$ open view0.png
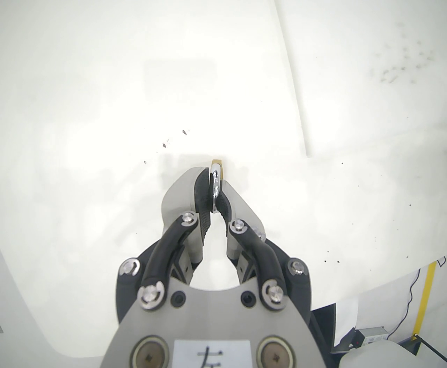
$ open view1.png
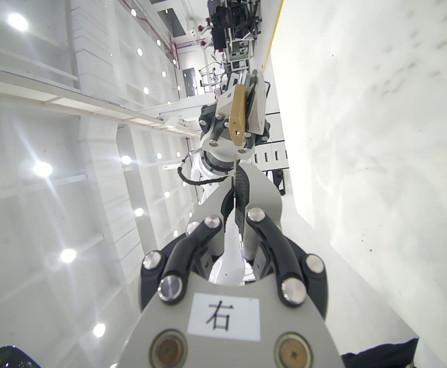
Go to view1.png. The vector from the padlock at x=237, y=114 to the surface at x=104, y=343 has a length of 515.5 centimeters.
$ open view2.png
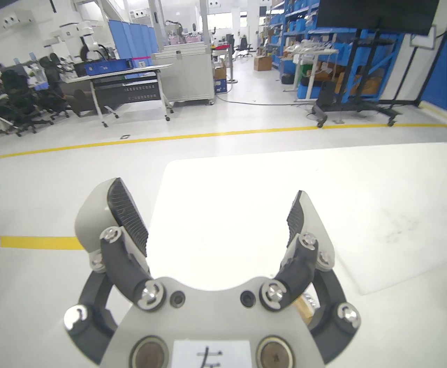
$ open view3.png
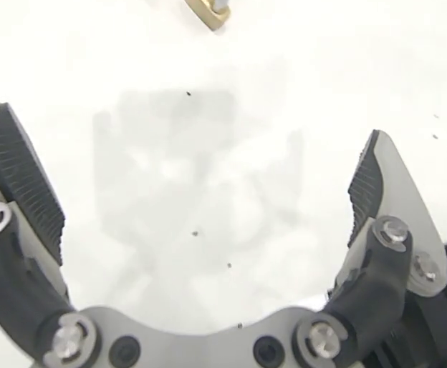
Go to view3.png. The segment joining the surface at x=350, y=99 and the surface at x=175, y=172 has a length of 12.0 centimeters.
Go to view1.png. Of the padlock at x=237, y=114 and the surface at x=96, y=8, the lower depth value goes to the padlock at x=237, y=114.
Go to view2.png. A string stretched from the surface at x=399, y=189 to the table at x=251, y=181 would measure 34.5 centimeters.
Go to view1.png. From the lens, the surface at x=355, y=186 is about 25.8 centimeters away.
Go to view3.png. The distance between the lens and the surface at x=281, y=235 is 23.7 centimeters.
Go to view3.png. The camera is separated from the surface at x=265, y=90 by 20.7 centimeters.
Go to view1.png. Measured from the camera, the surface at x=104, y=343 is 299.9 centimeters away.
